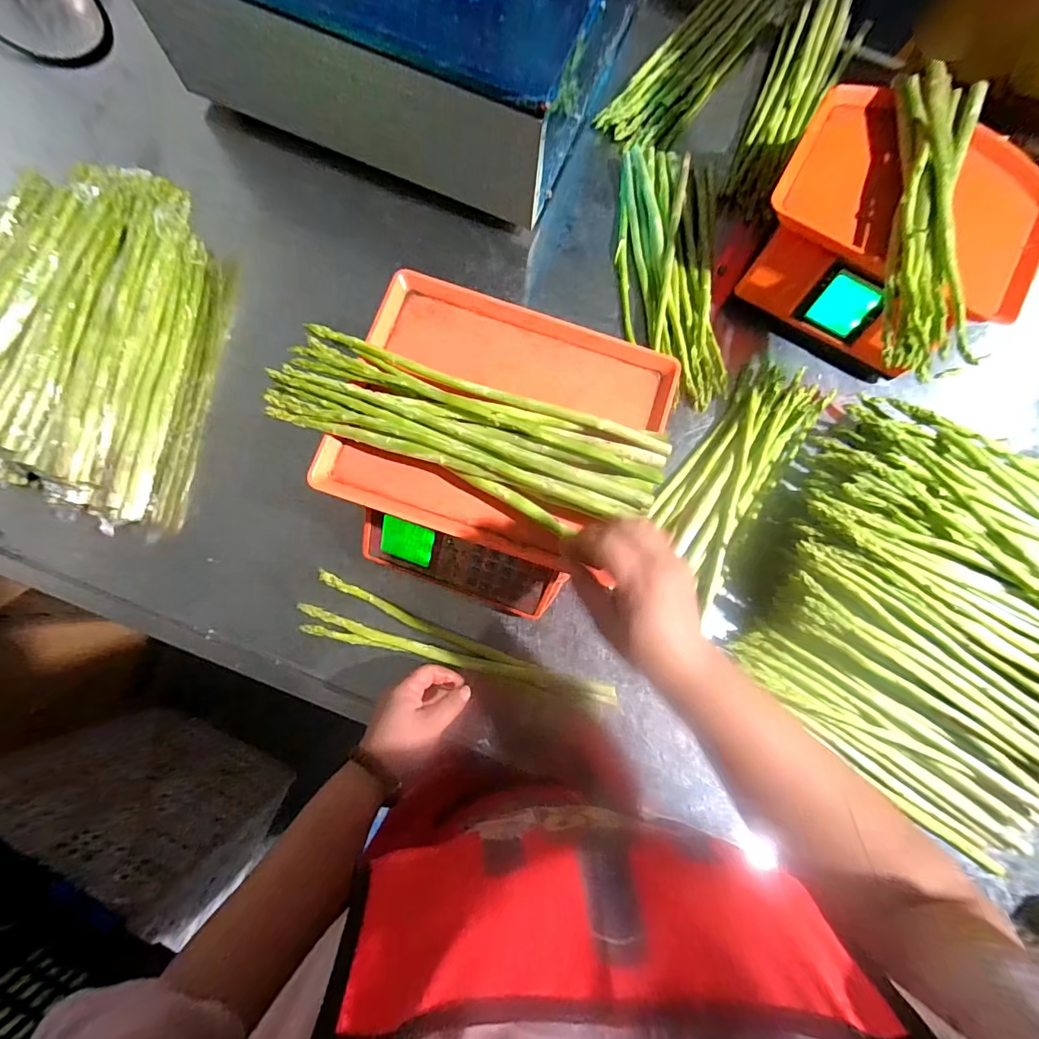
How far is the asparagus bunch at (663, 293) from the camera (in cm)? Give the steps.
Edges: (675, 151), (690, 407)
True size ≈ 32.9 cm
Size in the image = √((690 − 675)² + (407 − 151)²) = 256 px
Focal length ≈ 470 px
Distance from the camera = focal length × true size ÷ size in the image = 470 × 32.9 ÷ 256 = 60.4 cm
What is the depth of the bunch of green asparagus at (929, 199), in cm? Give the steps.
Edges: (939, 61), (925, 378)
True size ≈ 33.4 cm
Size in the image = √((939 − 925)² + (378 − 61)²) = 317 px
Distance from the camera = focal length × true size ÷ size in the image = 470 × 33.4 ÷ 317 = 49.5 cm
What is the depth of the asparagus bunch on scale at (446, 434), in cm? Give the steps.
Edges: (267, 373), (655, 498)
True size ≈ 36.6 cm
Size in the image = √((655 − 267)² + (498 − 373)²) = 408 px
Distance from the camera = focal length × true size ÷ size in the image = 470 × 36.6 ÷ 408 = 42.2 cm
